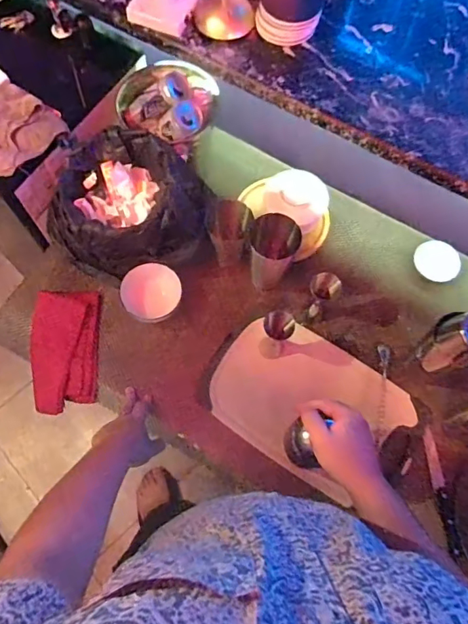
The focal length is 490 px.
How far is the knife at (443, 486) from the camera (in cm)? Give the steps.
Edge pixels: (425, 426), (458, 560)
Actual span parallel to the image plane ≈ 24.3 cm
Span in pixels = √((458 - 425)² + (560 - 426)²) = 138 px
Depth = focal length · actual span / span in pixels = 490 · 24.3 / 138 = 86.3 cm
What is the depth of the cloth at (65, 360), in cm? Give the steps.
Edge pixels: (62, 291), (58, 414)
Actual span parallel to the image plane ≈ 23.9 cm
Span in pixels = √((62 - 58)² + (414 - 291)²) = 123 px
Depth = focal length · actual span / span in pixels = 490 · 23.9 / 123 = 95.2 cm
